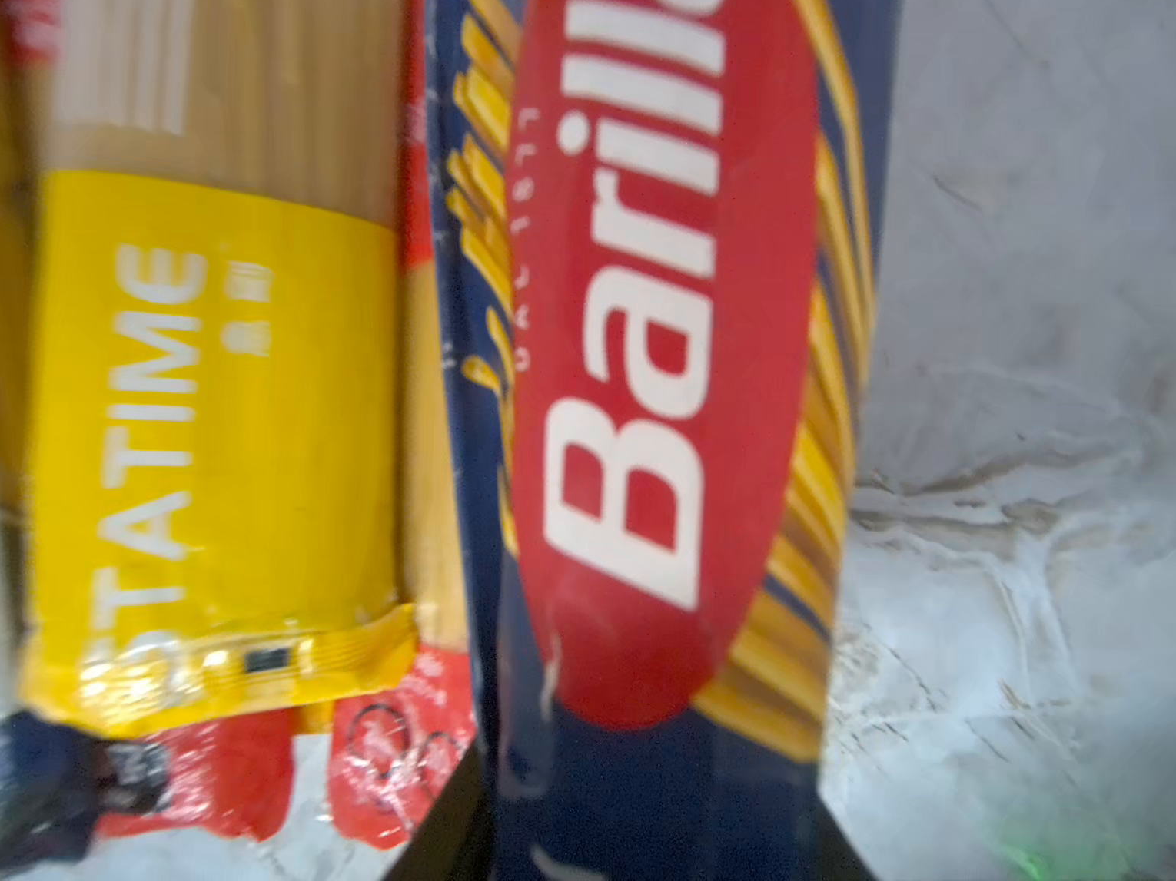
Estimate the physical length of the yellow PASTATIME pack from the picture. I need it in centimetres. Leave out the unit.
12.3
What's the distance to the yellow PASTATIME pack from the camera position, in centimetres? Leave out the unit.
12.8
